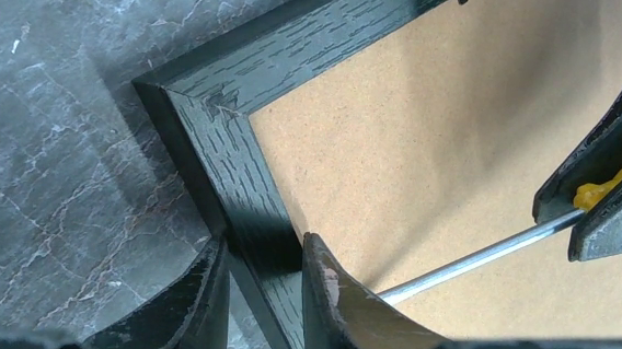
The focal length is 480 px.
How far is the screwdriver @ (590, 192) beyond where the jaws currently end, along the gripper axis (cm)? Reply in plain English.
Along the gripper's pointing direction, the screwdriver @ (590, 192) lies ahead of the fingertips by 2 centimeters.

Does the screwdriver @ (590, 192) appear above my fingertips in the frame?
Yes.

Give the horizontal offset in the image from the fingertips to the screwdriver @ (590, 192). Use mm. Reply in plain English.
The side offset from the fingertips to the screwdriver @ (590, 192) works out to 112 millimeters right.

